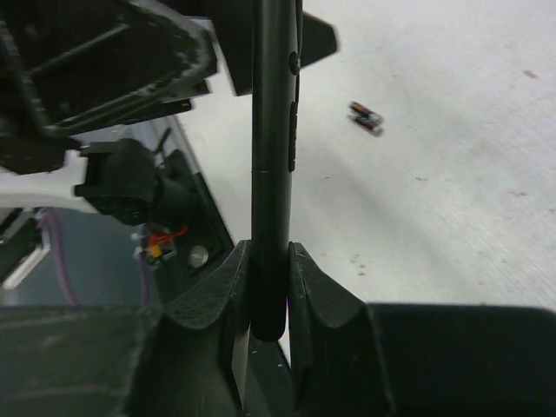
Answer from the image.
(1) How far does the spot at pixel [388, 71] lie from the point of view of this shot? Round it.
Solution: About 15 inches
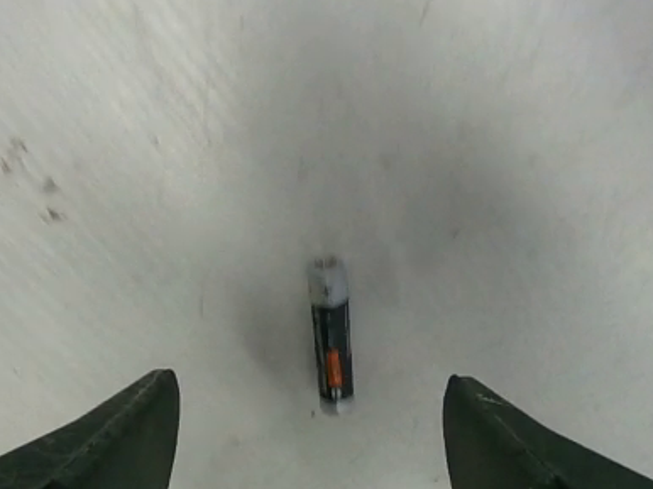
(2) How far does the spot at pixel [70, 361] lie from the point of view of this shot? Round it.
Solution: About 7 inches
